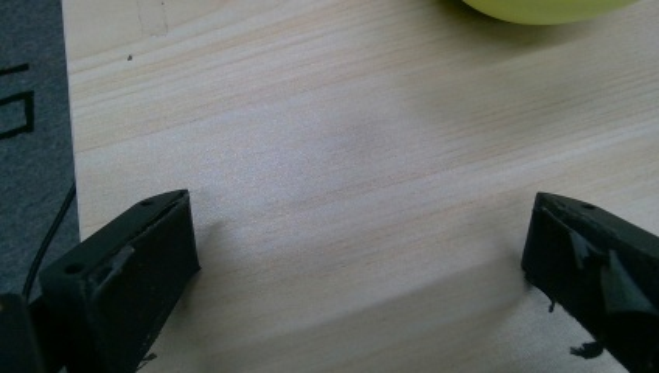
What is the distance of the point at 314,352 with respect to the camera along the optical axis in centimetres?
9.8

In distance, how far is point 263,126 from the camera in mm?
120

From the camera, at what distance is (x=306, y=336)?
100 millimetres

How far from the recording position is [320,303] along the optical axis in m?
0.102

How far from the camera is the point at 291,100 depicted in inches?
4.83

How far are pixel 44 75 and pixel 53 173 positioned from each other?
0.293 m

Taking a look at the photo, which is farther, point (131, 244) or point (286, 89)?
point (286, 89)

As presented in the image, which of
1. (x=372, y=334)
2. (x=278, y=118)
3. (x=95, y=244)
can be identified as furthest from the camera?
(x=278, y=118)

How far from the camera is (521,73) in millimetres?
124

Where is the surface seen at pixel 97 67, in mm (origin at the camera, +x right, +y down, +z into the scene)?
(-89, -46, 129)

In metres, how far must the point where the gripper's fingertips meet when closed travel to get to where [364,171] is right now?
0.013

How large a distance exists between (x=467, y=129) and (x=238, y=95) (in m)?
0.083

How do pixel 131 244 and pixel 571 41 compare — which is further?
pixel 571 41

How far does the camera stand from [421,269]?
0.342 feet

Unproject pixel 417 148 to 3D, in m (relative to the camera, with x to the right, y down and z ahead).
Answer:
(0.030, -0.013, 0.116)

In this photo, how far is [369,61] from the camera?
0.127 metres

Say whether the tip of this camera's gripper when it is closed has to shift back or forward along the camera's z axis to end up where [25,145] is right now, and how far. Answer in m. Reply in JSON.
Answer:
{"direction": "forward", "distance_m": 0.731}

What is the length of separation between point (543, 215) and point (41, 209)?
3.386ft

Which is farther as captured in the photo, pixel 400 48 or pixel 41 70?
pixel 41 70

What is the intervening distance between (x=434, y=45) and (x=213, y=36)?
86 mm

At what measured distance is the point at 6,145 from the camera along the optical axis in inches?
33.26

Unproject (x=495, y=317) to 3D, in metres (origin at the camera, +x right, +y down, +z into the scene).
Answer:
(0.049, 0.039, 0.100)

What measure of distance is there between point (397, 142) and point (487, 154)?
31 millimetres

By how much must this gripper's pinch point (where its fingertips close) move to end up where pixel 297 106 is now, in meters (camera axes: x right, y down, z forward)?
(-0.021, -0.036, 0.008)

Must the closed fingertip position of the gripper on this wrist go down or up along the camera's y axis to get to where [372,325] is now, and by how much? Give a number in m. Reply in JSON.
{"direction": "down", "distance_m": 0.034}

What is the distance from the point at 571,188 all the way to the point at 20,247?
3.420 ft

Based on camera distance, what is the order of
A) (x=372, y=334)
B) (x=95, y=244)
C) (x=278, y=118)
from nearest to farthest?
(x=95, y=244)
(x=372, y=334)
(x=278, y=118)
